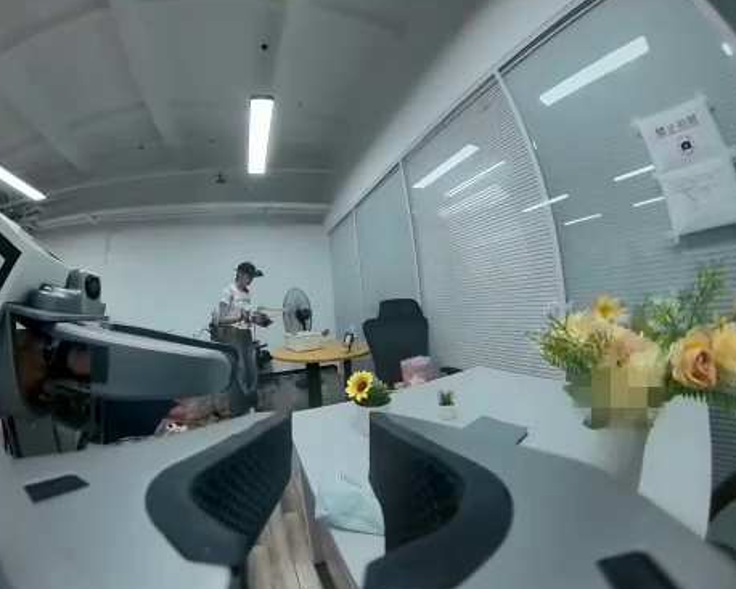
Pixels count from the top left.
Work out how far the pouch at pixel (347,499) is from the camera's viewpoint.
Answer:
0.31 m.
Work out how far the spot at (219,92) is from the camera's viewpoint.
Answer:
1.72 m.
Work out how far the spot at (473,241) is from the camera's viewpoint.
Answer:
1.46 m.
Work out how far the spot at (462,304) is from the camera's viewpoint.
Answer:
1.58 m.
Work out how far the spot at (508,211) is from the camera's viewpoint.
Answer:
1.23 m.
